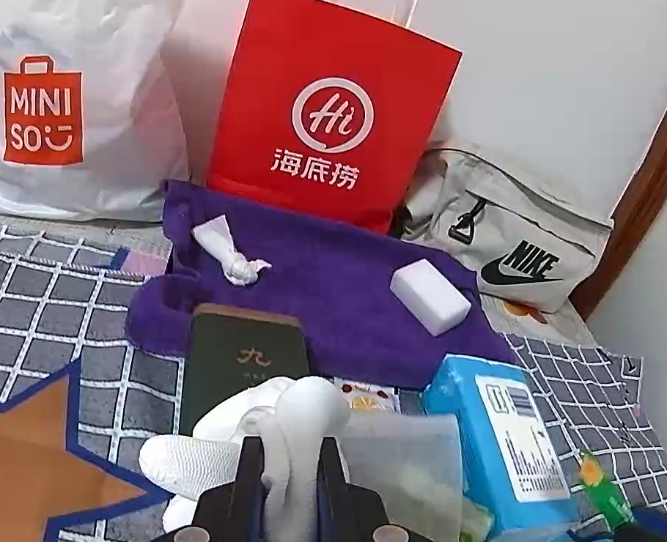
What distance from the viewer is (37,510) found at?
19.0 cm

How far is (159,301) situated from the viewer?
1.037 feet

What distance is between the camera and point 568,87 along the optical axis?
59.7 centimetres

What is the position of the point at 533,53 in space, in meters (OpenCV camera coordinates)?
(0.296, -0.326, 0.561)

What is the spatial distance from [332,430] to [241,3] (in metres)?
0.52

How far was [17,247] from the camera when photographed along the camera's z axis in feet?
1.14

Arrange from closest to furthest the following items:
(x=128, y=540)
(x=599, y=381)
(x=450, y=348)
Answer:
1. (x=128, y=540)
2. (x=450, y=348)
3. (x=599, y=381)

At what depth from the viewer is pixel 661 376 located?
0.62m

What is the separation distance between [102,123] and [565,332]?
0.67 meters

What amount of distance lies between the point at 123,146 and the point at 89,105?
53 millimetres

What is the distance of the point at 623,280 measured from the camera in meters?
0.75

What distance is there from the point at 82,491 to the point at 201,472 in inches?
6.78

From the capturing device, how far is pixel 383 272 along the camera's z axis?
531 mm

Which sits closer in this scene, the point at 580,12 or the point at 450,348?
the point at 450,348

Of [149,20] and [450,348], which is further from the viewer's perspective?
[450,348]

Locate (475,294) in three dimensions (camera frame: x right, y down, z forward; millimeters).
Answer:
(168, 24, 514)

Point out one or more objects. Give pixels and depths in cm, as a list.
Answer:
- dark green box (243, 363): 26.7 cm
- knotted white cloth (232, 253): 42.1 cm
- blue pack (507, 444): 30.0 cm
- translucent pouch (412, 466): 25.3 cm
- purple towel (331, 283): 48.1 cm
- grey checked bedcover (1, 466): 20.0 cm

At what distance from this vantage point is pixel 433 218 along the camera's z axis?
22.45 inches
